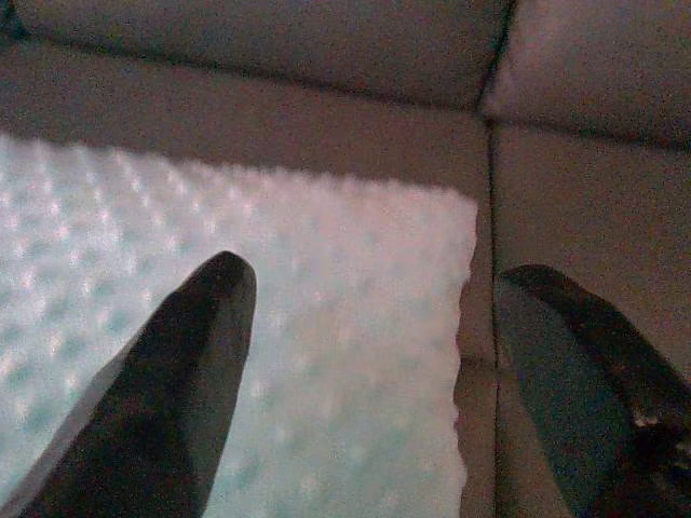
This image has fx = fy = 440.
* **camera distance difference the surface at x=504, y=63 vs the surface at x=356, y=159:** 7 centimeters
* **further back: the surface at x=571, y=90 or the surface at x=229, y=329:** the surface at x=571, y=90
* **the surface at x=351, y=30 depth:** 42 centimeters
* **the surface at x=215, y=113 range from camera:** 39 centimeters
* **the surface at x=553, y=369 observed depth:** 8 centimeters
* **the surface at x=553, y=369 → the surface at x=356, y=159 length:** 30 centimeters
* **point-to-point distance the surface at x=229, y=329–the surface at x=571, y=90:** 45 centimeters
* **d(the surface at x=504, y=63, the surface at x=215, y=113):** 29 centimeters
